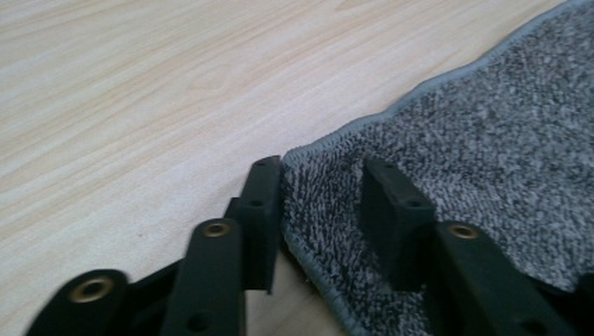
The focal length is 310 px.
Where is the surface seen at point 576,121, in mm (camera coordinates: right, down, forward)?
(103, -17, 111)

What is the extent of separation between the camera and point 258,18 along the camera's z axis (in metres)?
0.15

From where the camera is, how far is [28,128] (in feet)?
0.42

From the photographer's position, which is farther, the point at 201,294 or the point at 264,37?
the point at 264,37

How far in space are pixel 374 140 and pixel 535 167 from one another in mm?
54

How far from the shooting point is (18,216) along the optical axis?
0.11 metres

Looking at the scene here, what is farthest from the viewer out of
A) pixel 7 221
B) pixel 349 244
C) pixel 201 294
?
pixel 7 221

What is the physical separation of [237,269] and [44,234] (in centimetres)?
9.6

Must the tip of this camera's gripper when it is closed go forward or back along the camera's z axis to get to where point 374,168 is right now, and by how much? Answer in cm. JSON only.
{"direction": "back", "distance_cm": 2.5}

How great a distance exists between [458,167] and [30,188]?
15.7 cm

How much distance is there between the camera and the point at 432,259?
0.07 metres

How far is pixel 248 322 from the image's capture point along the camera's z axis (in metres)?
0.10

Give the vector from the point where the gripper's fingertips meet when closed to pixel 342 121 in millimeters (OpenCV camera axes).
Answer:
(10, -28, 16)

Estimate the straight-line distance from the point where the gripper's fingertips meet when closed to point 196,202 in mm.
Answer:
48

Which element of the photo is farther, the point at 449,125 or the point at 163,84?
the point at 163,84

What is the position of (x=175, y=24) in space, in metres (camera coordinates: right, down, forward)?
(-0.061, -0.072, 0.152)

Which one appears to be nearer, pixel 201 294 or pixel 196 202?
pixel 201 294

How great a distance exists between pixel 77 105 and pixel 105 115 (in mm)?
15

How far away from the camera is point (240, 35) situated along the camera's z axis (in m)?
0.15

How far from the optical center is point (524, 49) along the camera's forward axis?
133 millimetres

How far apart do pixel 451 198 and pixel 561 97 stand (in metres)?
0.07

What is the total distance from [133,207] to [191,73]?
0.07m

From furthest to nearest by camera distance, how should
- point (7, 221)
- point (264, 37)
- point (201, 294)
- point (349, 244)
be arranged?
point (264, 37) → point (7, 221) → point (349, 244) → point (201, 294)

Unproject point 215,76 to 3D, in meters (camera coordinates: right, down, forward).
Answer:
(-0.038, -0.042, 0.139)

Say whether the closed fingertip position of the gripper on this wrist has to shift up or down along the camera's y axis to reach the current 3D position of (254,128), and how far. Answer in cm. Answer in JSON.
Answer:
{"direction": "up", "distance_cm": 2.4}

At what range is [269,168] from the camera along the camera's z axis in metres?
0.09

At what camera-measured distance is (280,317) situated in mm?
99
